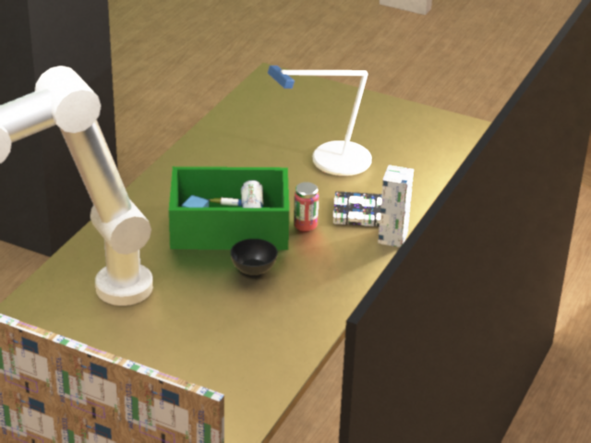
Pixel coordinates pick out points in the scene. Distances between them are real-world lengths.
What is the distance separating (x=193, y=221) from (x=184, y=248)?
8.9 cm

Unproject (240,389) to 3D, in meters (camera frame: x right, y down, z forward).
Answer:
(-0.122, 0.372, 3.007)

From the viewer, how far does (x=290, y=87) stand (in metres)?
3.494

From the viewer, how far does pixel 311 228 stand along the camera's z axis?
3498mm

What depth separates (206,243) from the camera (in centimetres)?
341.8

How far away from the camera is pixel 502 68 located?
5.805 metres

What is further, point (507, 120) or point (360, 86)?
point (360, 86)

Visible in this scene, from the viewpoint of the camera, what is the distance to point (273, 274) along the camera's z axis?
3.352 m

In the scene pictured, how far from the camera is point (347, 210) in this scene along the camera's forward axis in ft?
11.651

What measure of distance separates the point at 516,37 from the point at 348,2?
803mm

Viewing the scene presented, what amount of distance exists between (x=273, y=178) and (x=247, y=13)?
2769mm

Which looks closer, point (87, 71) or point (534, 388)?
point (534, 388)

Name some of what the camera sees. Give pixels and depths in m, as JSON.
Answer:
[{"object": "jar", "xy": [306, 207], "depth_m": 3.455}, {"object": "book", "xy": [357, 209], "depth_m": 3.559}]

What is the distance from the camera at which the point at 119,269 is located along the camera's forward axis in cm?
320.3

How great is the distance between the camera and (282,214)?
3374 millimetres

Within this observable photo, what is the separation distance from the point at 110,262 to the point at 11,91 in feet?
4.210

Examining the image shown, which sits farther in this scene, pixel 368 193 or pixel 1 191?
pixel 1 191

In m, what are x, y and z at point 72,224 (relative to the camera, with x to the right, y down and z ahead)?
(-0.769, 0.011, 4.678)
